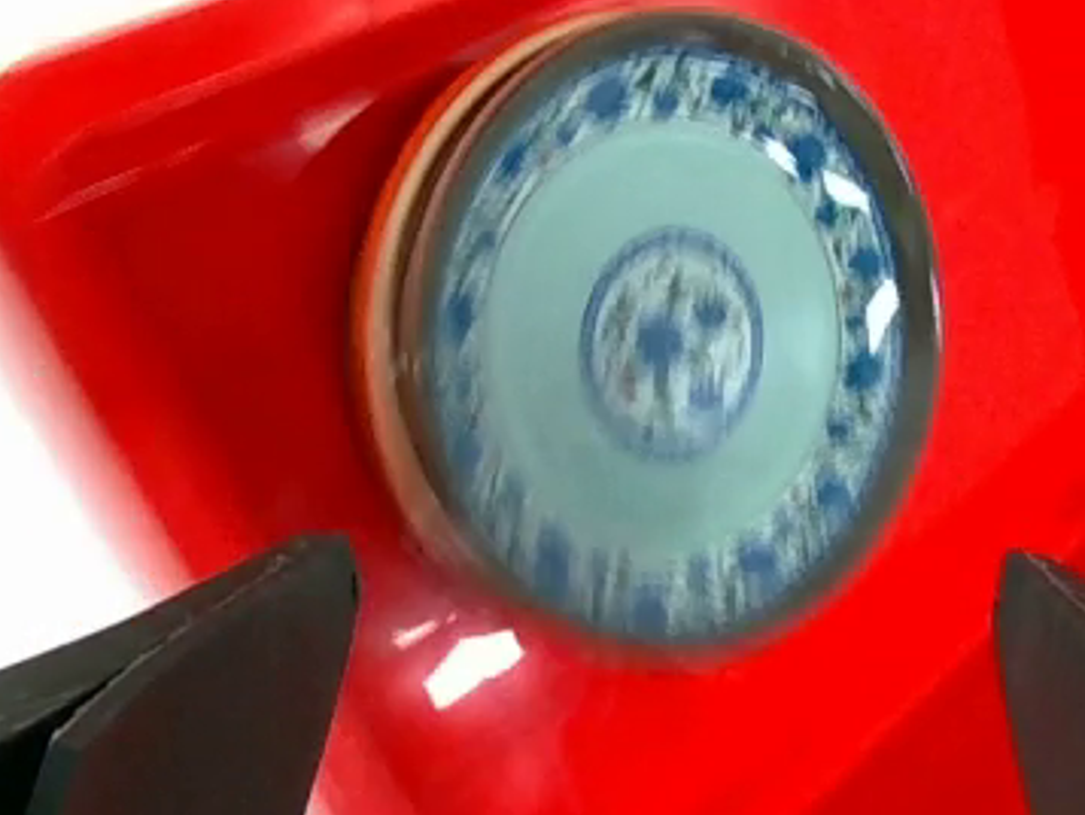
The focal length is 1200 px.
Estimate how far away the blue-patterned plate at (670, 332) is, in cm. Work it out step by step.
Real size ≈ 15.1 cm
Opposite edges: (667, 16), (667, 643)
Size in the image = 643 - 16 = 627 px
Distance from the camera = focal length · real size / size in the image = 1200 · 15.1 / 627 = 28.9 cm
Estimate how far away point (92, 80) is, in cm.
18.9
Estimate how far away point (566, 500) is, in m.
0.284
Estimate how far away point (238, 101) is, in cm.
23.4
